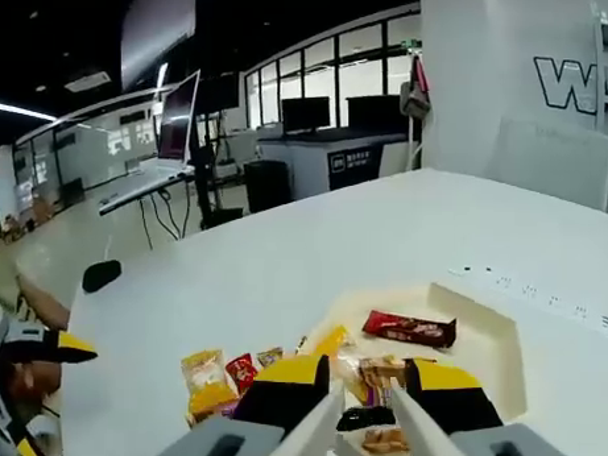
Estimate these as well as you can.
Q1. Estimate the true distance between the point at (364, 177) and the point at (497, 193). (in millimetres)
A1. 1712

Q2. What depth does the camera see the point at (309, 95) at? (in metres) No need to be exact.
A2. 4.50

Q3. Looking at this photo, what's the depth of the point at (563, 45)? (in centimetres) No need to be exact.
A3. 112

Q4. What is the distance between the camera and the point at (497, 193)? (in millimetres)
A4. 666

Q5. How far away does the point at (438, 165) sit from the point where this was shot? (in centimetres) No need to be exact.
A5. 236

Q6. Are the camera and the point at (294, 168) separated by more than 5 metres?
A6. No.

